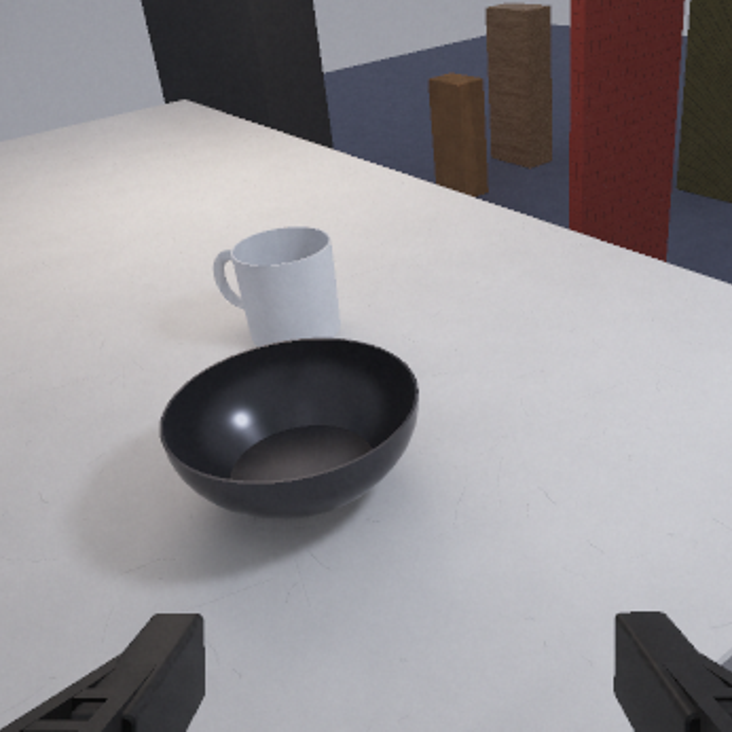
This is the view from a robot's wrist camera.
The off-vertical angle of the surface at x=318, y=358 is 14 degrees.
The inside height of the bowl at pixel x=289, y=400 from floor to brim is 5 centimetres.
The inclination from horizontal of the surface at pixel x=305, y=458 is 0 degrees.
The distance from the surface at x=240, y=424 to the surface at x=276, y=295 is 13 centimetres.
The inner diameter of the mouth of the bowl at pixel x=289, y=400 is 16 centimetres.
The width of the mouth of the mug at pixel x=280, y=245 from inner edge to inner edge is 8 centimetres.
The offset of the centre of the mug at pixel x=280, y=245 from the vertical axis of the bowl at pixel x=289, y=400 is 21 centimetres.
